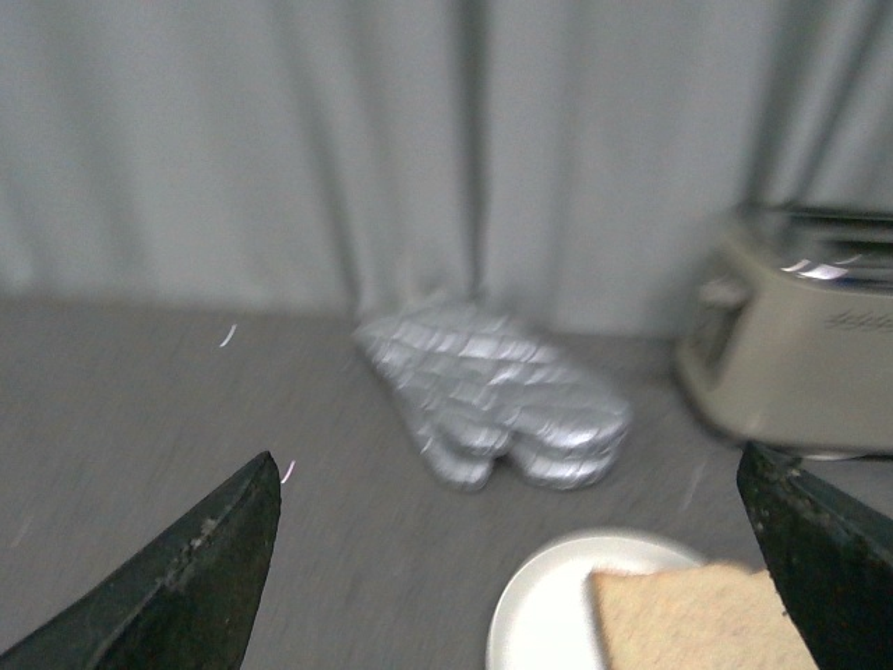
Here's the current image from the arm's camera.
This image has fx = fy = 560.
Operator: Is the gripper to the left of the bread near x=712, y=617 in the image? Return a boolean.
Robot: True
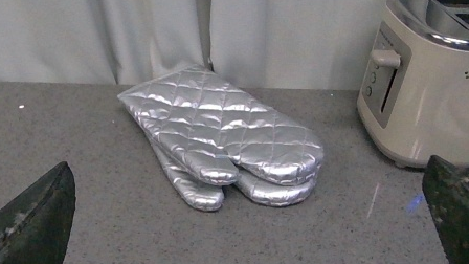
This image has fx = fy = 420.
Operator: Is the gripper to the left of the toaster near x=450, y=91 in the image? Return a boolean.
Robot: True
